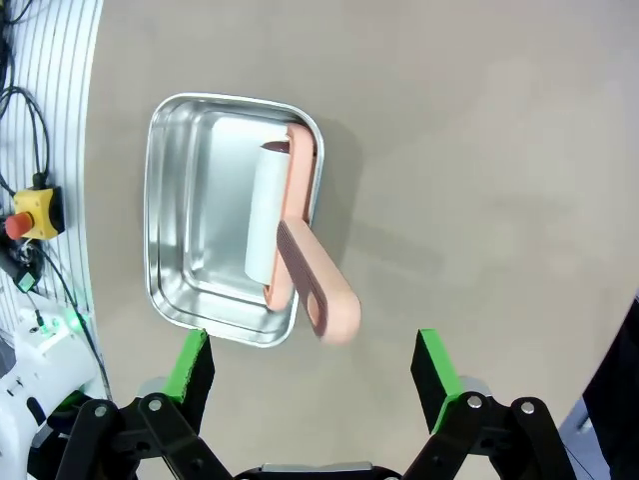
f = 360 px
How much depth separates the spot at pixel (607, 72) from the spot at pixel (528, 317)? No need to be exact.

9 centimetres

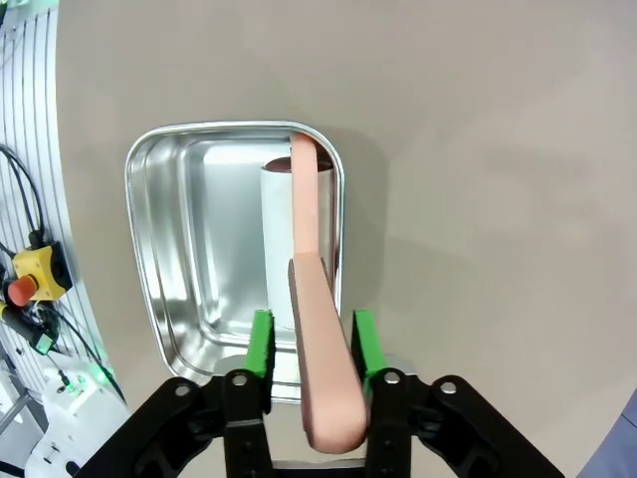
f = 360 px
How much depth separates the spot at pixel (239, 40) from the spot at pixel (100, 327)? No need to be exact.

11 centimetres

